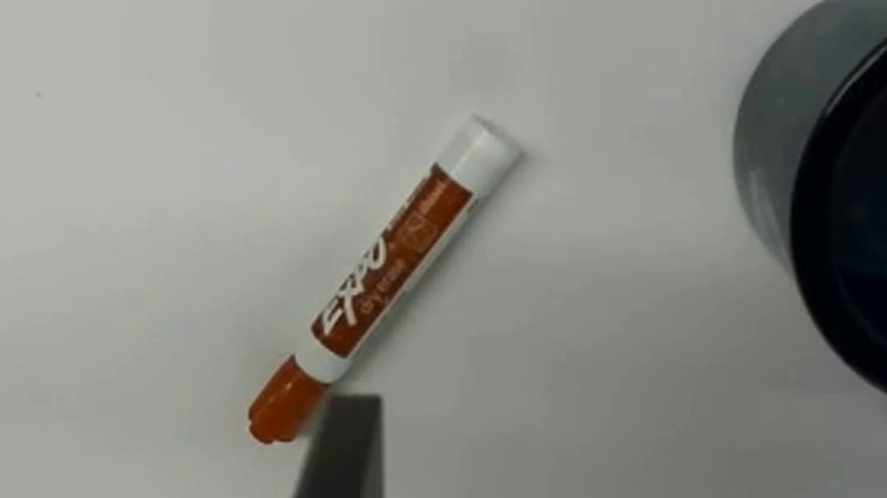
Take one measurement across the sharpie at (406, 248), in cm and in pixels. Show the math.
Actual size ~ 12.1 cm
Edge pixels: (253, 438), (501, 131)
Size in pixels = sqrt((501 - 253)**2 + (438 - 131)**2) = 395 px
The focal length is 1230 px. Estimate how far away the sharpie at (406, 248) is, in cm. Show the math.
Depth = focal length * actual size / size in pixels = 1230 * 12.1 / 395 = 37.7 cm
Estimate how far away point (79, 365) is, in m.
0.384
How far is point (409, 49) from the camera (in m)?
0.355
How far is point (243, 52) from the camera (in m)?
0.355
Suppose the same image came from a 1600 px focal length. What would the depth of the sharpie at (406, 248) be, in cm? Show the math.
Depth = focal length * actual size / size in pixels = 1600 * 12.1 / 395 = 49.0 cm
